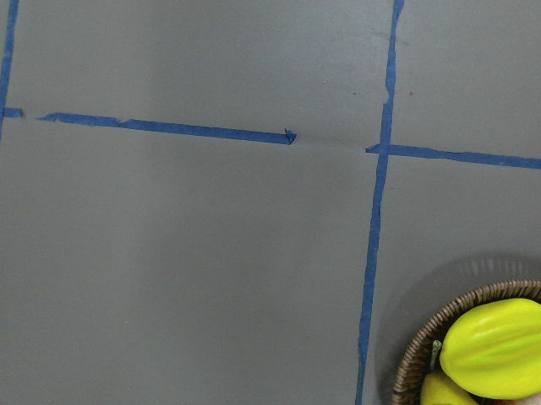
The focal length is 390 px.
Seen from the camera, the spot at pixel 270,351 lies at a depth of 377 millimetres.
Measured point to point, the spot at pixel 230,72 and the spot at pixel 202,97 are 38 millimetres apart.
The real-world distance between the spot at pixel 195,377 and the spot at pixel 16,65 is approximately 368 millimetres.
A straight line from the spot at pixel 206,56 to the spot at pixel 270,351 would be 298 millimetres long.
